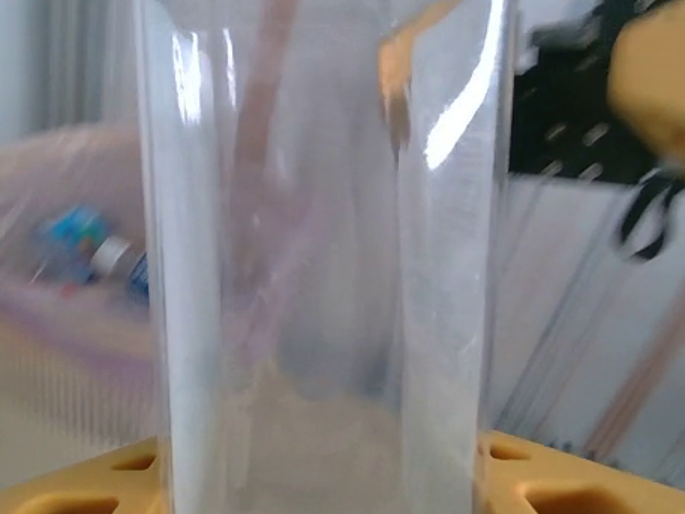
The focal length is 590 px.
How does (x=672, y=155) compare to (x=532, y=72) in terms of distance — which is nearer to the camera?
(x=672, y=155)

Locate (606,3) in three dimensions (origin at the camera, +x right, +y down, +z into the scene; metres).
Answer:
(0.093, -0.089, 0.207)

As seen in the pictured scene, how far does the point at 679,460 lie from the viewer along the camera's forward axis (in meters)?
0.730

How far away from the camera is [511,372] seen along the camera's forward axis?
74.3 centimetres

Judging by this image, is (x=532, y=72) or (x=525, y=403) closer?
(x=532, y=72)

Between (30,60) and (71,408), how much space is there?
0.589 meters

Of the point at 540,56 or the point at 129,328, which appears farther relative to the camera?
the point at 129,328

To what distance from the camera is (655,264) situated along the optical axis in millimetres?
638

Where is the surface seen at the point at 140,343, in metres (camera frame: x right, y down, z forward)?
(-0.107, 0.046, 0.305)

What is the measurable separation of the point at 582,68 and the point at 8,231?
439 mm

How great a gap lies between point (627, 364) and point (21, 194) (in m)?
0.661

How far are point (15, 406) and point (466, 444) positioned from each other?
37.8 cm

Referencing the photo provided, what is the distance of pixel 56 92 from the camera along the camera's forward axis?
2.409ft

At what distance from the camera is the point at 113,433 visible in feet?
1.141

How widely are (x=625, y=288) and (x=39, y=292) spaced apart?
591 mm

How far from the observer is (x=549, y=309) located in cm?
69.4

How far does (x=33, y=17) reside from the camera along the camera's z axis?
71.2 centimetres

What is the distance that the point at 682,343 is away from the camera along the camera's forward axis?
667 millimetres

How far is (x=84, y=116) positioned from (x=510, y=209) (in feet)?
1.795

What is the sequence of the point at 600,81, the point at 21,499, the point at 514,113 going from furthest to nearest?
the point at 514,113
the point at 600,81
the point at 21,499

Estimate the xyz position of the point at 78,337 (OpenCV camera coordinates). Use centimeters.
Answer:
(-13.8, 4.2, 29.8)

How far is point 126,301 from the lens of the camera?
465mm

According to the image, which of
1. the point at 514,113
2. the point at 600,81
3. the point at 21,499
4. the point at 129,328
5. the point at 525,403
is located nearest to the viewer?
the point at 21,499
